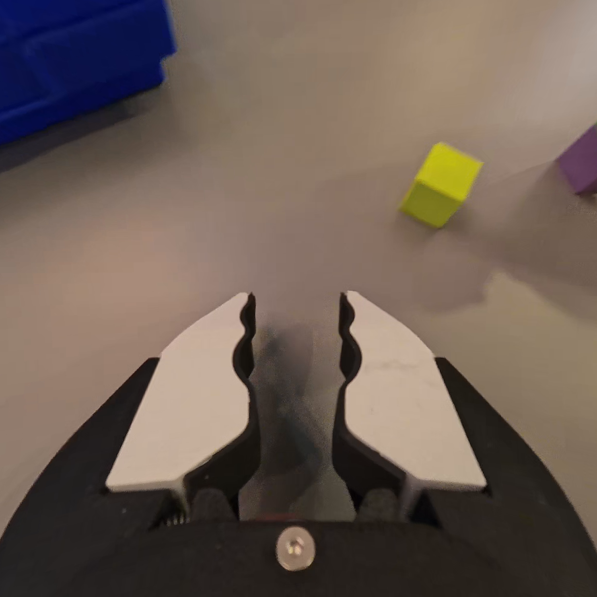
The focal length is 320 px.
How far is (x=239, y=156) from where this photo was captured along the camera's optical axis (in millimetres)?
192

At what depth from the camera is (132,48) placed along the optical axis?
16.6cm

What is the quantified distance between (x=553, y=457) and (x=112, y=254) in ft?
0.776

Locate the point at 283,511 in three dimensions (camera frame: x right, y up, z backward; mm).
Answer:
(-6, -93, -133)

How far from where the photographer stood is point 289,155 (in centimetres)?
19.4

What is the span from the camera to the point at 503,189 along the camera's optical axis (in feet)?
0.632

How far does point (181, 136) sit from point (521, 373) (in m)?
0.222

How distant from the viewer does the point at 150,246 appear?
17.1 centimetres

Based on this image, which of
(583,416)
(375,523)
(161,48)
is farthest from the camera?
(161,48)

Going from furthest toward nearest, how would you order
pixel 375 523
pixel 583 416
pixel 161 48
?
pixel 161 48 > pixel 583 416 > pixel 375 523

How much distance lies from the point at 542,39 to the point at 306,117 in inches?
6.86

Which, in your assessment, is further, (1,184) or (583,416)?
(1,184)

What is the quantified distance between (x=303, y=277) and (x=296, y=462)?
0.090 meters

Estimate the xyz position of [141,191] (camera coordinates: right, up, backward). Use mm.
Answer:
(-86, 57, -182)

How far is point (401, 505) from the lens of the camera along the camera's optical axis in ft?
0.200

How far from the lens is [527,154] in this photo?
202 millimetres

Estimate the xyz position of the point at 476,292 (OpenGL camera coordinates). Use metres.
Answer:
(0.094, 0.002, -0.171)

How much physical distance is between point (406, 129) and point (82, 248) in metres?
0.194

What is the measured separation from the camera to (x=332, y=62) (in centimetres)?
21.8

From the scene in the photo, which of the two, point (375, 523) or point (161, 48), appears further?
point (161, 48)

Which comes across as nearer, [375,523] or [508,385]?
[375,523]

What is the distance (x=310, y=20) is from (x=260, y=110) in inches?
3.18

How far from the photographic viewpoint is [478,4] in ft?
0.788
